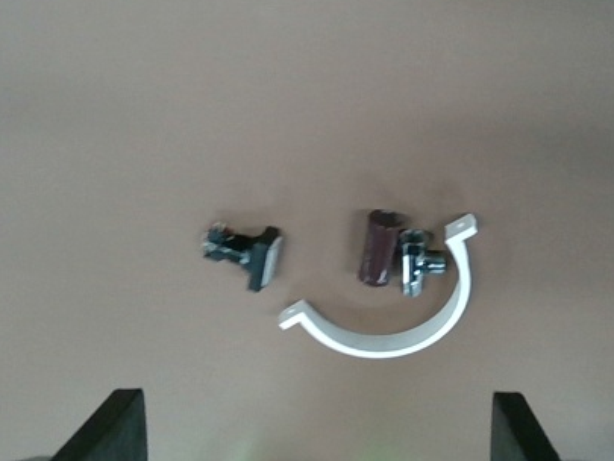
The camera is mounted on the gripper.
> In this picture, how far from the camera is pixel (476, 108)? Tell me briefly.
17.5 in or so.
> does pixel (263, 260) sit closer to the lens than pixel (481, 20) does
No.
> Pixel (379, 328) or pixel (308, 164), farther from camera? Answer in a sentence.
Pixel (379, 328) is further away.
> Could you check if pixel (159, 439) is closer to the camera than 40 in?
Yes.
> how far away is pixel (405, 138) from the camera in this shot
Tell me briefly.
Somewhere near 18.3 in.
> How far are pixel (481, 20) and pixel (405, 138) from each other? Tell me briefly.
Best guess: 4.2 in.
